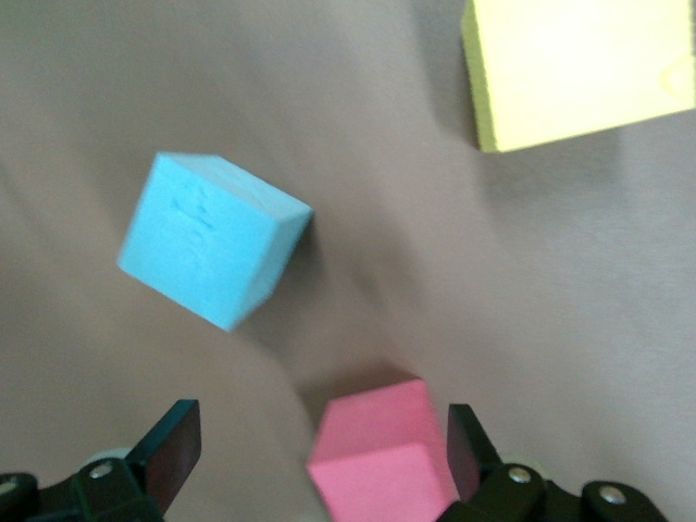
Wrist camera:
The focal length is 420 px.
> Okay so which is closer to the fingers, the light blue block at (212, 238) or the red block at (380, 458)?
the red block
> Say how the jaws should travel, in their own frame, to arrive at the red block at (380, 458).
0.024 m right, 0.030 m down, 0.029 m forward
